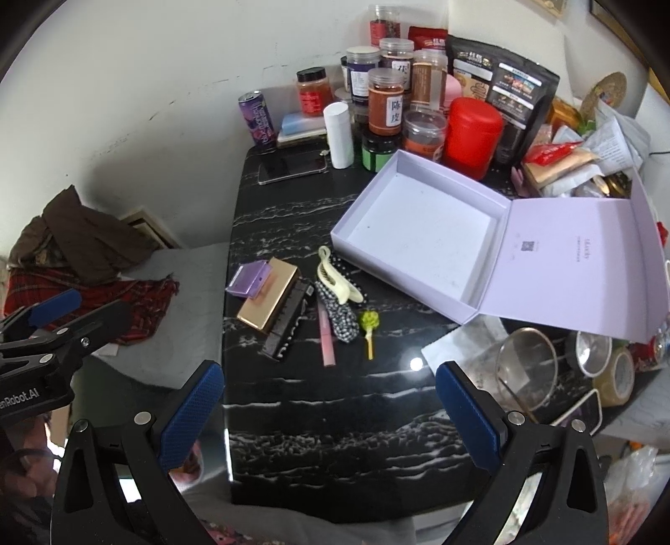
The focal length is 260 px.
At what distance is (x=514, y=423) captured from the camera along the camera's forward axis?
0.061 m

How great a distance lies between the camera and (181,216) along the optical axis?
761 mm

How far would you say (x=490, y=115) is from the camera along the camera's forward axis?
296mm

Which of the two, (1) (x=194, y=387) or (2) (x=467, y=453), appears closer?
(1) (x=194, y=387)

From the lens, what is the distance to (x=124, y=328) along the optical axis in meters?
0.103

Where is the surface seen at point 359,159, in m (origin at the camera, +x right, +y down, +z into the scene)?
(0.060, -0.259, 0.480)

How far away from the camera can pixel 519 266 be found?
25.9 centimetres

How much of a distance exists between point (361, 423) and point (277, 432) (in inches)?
4.40

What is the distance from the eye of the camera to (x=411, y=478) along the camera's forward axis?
25.2 centimetres

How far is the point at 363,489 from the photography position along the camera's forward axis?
25.5 cm

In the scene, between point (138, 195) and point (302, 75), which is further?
point (138, 195)

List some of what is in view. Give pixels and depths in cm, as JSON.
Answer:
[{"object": "marble table", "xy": [335, 402], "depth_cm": 30.9}]

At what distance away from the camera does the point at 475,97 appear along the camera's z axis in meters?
0.341

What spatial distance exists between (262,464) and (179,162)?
72.4 cm

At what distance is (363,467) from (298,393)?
13.2cm

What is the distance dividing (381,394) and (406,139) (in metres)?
0.415

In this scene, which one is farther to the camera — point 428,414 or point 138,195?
point 138,195

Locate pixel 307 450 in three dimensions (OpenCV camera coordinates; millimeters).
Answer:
(-29, 214, 286)
